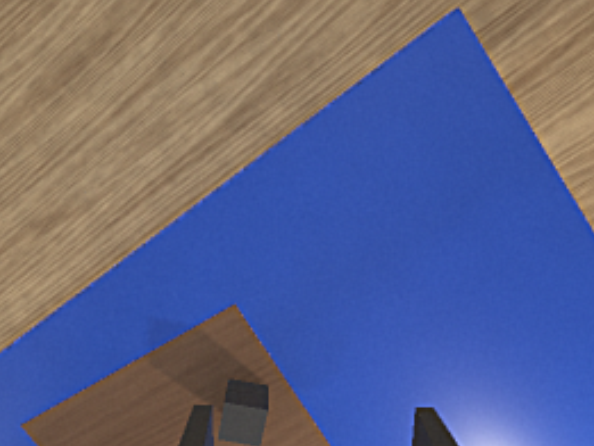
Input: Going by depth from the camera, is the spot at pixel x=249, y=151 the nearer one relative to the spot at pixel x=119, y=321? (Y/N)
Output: N
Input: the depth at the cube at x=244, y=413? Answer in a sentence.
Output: The camera's distance to the cube at x=244, y=413 comes out to 46.0 cm.
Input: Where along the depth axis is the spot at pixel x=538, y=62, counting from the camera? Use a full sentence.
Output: As far as I can tell, the spot at pixel x=538, y=62 is 116.7 cm from the camera.
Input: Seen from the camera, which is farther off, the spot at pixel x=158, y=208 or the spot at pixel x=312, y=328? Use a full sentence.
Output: Of the spot at pixel x=158, y=208 and the spot at pixel x=312, y=328, the more remote from the camera is the spot at pixel x=158, y=208.
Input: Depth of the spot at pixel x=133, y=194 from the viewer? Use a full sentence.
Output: The camera is separated from the spot at pixel x=133, y=194 by 118.8 cm.
